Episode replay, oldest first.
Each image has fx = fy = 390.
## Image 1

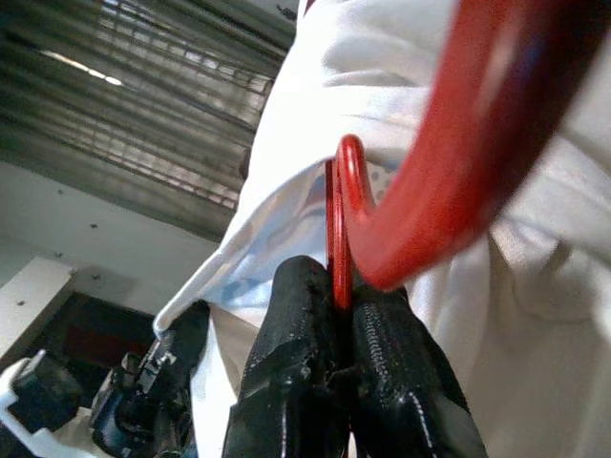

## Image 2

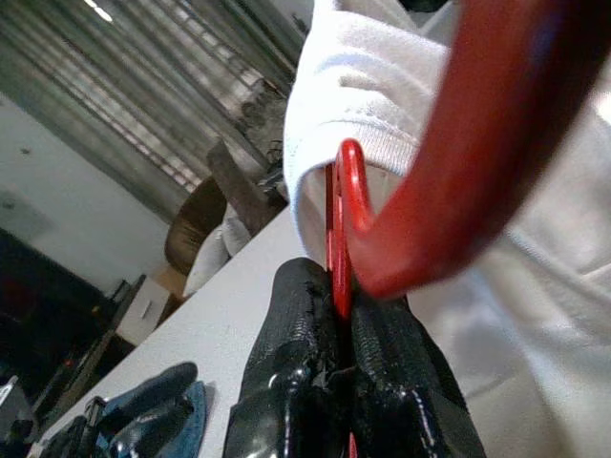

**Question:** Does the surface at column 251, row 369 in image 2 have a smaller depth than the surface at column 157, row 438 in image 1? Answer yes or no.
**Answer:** Yes

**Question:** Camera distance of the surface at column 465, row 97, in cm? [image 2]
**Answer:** 5.1 cm

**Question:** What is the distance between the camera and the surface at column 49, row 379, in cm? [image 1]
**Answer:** 24.2 cm

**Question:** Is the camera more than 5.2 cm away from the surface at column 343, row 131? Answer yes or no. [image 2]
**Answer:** Yes

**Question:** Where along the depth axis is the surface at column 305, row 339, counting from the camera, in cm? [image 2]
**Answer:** 6.3 cm

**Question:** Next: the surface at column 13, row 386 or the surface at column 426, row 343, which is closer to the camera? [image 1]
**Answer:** The surface at column 426, row 343

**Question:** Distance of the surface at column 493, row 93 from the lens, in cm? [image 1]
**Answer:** 4.4 cm

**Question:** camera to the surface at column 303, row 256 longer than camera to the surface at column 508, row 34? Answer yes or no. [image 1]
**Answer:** Yes

